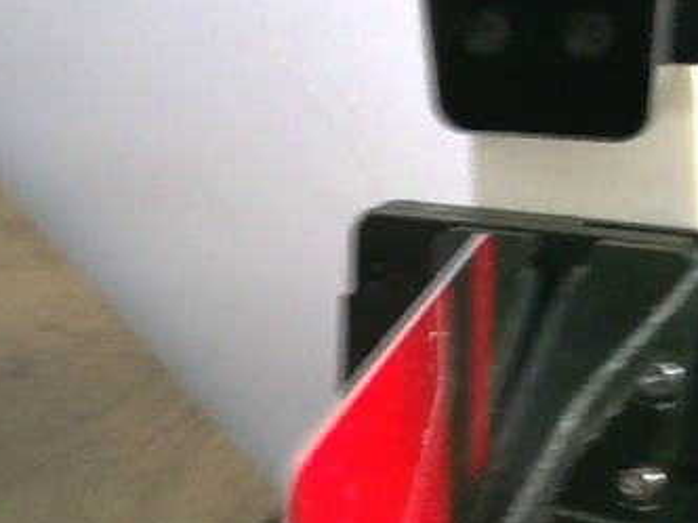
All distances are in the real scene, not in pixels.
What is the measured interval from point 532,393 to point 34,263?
607 millimetres

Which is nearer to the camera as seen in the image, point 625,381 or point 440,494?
point 440,494

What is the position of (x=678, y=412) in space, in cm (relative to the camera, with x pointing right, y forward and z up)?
(5.9, 14.6, -2.7)

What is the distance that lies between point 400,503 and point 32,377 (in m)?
0.518

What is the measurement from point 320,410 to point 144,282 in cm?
19.9

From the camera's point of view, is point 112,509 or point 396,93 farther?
point 396,93

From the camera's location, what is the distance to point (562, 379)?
0.403 ft

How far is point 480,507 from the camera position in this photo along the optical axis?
0.349ft

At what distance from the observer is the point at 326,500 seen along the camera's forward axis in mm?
65

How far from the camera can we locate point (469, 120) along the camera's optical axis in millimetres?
167

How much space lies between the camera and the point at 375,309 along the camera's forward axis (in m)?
0.172

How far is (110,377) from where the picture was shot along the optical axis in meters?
0.621

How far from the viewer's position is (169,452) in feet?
1.984

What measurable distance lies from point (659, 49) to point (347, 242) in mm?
570

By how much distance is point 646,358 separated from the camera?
13.0cm

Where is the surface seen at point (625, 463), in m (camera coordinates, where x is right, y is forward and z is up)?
(0.050, 0.145, -0.036)

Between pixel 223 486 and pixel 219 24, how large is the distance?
1.269 feet

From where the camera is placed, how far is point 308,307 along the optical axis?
0.726m

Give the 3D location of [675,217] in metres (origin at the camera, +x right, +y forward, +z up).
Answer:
(0.067, 0.171, 0.009)

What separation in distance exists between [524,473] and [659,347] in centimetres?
3.9

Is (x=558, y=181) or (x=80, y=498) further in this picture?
(x=80, y=498)

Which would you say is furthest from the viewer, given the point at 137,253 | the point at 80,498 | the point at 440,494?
the point at 137,253

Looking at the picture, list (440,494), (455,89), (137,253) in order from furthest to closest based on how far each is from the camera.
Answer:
(137,253)
(455,89)
(440,494)
